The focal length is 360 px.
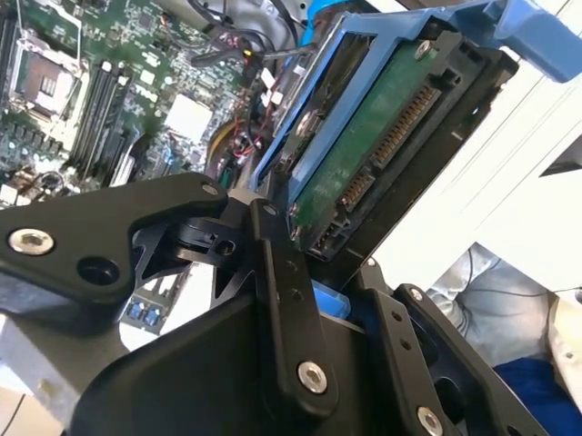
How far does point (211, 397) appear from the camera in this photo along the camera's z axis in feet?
0.204

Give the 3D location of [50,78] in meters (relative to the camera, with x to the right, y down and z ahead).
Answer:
(-0.282, -0.163, 0.421)

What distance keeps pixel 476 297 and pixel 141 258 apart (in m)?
0.975

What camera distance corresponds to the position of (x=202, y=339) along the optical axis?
2.79 inches

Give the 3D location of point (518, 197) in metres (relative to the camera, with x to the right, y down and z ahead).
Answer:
(0.364, -0.030, 0.568)

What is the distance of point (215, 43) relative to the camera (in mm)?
419

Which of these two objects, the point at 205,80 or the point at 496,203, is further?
the point at 496,203

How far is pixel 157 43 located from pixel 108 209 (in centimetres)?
39.8

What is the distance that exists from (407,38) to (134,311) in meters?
0.429

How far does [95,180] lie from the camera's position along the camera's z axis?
48.8 centimetres

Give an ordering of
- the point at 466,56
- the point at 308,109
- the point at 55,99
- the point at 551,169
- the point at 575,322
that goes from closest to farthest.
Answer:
the point at 466,56
the point at 308,109
the point at 55,99
the point at 551,169
the point at 575,322

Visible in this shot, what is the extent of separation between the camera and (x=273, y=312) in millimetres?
76

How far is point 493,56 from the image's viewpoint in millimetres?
88

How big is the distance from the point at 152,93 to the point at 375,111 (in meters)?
0.401

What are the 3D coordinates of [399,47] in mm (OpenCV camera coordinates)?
(34, -52, 111)

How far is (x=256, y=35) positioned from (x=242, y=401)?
430 millimetres

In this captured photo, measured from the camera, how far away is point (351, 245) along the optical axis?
113 mm

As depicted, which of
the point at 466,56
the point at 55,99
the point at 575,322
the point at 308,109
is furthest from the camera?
the point at 575,322

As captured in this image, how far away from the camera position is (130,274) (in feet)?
0.229

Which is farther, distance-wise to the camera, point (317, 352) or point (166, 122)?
point (166, 122)

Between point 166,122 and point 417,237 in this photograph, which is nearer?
point 166,122

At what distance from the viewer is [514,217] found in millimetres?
601

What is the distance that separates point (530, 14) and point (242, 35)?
1.292ft
